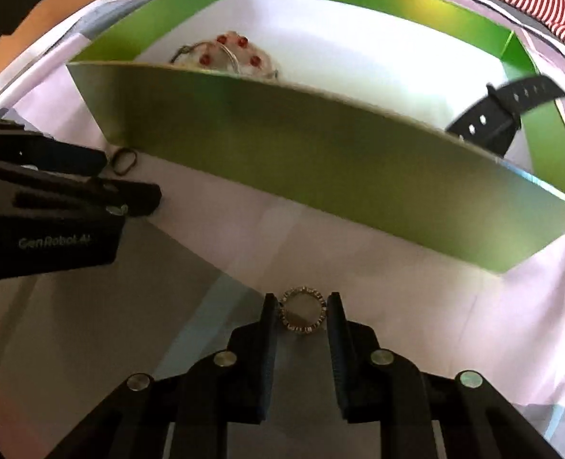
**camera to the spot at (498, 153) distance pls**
about 10.8 centimeters

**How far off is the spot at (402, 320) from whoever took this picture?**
about 12.5 centimeters

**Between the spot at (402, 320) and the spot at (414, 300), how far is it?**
about 1.2 centimeters

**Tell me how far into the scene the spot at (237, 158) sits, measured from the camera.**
about 13.9 centimeters

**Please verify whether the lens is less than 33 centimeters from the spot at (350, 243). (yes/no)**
yes

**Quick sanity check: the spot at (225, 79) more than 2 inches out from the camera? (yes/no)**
yes

